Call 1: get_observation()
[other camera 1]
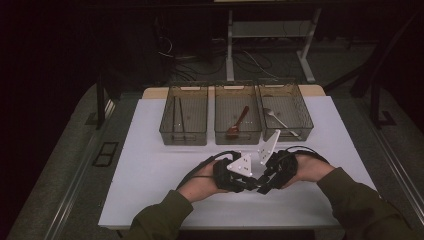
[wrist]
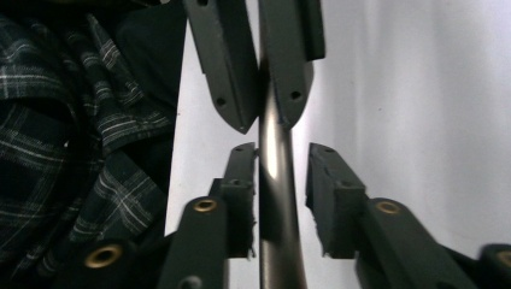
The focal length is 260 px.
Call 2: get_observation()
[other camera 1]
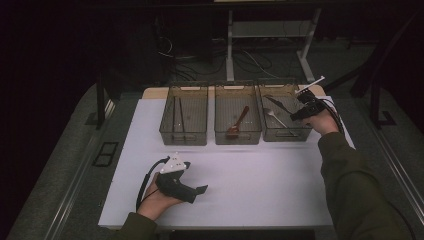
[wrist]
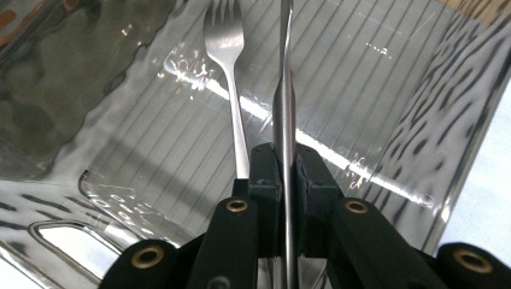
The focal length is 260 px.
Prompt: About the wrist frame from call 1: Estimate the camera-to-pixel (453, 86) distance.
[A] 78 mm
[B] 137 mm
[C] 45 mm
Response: B

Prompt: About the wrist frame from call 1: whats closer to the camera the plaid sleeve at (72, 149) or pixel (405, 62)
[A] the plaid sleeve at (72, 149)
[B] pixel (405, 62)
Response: B

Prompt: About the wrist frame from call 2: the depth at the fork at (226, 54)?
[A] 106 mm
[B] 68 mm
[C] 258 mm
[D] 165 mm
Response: D

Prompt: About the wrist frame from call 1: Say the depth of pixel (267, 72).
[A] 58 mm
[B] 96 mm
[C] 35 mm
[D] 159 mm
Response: B

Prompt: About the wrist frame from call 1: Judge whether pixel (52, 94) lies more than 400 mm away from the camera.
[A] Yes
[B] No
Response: B

